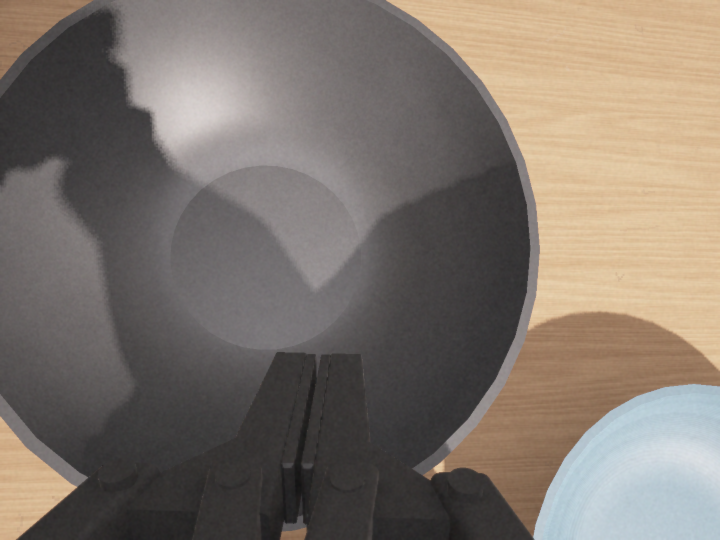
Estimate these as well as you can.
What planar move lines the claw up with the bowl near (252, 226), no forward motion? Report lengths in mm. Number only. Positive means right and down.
-33, -2
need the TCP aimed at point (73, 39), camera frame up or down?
up
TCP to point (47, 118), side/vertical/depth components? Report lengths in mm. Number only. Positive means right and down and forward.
-84, -41, 67
